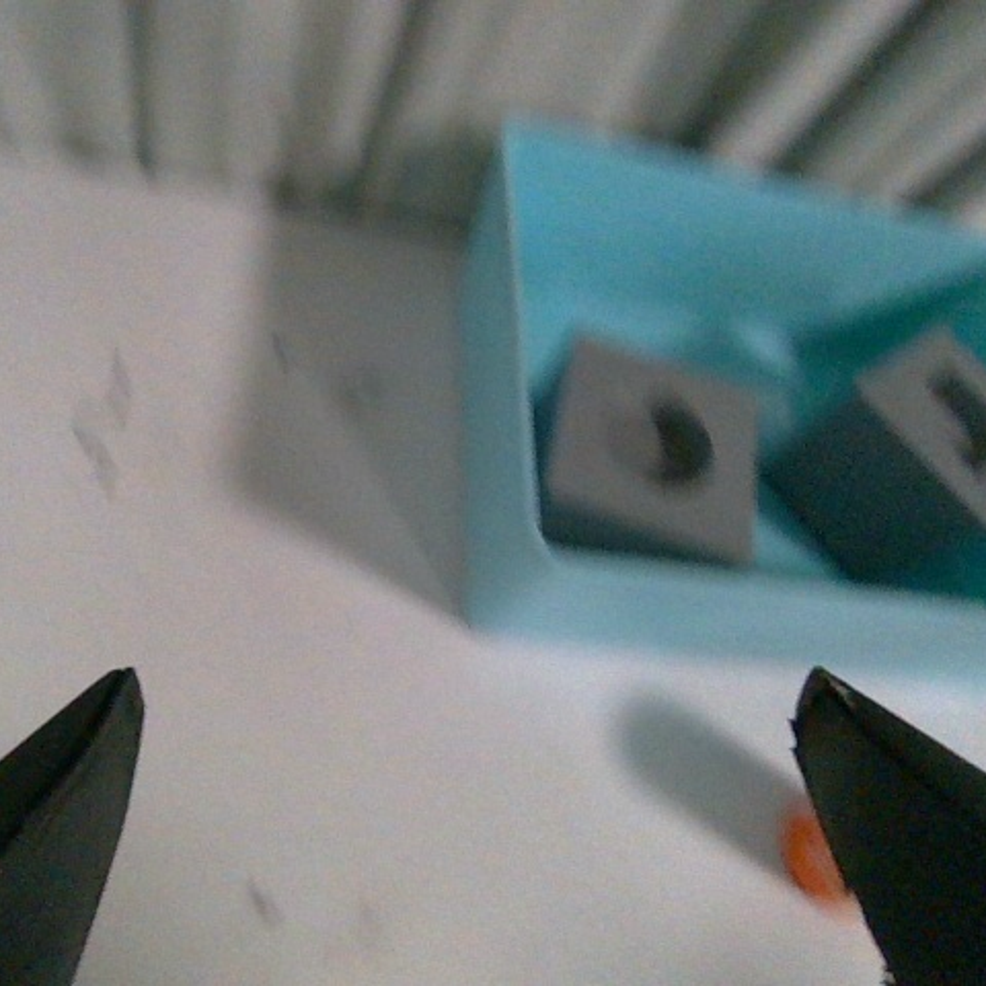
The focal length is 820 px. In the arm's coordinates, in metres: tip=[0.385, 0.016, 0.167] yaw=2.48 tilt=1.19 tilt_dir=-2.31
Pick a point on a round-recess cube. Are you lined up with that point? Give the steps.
Round-recess cube: pixel (658, 448)
Spot straight below the gripper: (244, 977)
Gap right in the picture ≈ 0.154 m
Gap up in the picture ≈ 0.203 m
Picture right, in the arm's axes = (cos(yaw), sin(yaw)) = (cos(2.48), sin(2.48)) = (-0.789, 0.614)
Picture up, in the arm's axes = (-sin(yaw), cos(yaw)) = (-0.614, -0.789)
Move = gap right × picture right + gap up × picture up = 0.154 × (-0.789, 0.614) + 0.203 × (-0.614, -0.789) = (-0.246, -0.066) m
Target = tip + move = (0.385, 0.016) + (-0.246, -0.066) = (0.139, -0.050) m
Length of the move = √((-0.246)² + (-0.066)²) = 0.255 m
Lined up (within 0.02 m)? 0.255 ≥ 0.02, so no
